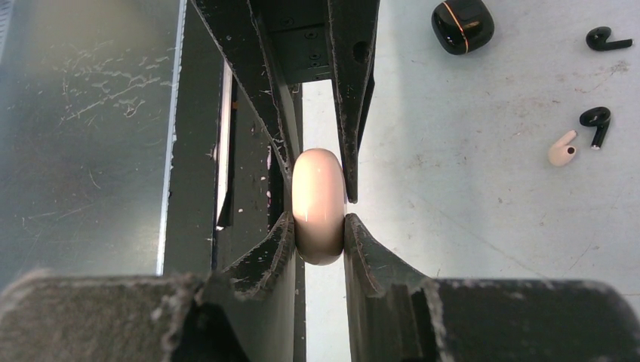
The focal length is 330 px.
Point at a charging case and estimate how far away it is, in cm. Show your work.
Pixel: (319, 204)
Endpoints: (319, 148), (319, 265)
Size in the image = 265 - 148 = 117 px
True size ≈ 5.1 cm
Distance = focal length × true size / size in the image = 330 × 5.1 / 117 = 14.4 cm
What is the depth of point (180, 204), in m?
0.343
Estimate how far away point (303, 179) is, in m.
0.139
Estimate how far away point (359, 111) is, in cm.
15.0
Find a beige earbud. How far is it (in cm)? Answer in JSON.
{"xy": [563, 148], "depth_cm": 24.0}
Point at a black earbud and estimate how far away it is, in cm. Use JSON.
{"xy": [595, 121], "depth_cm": 24.3}
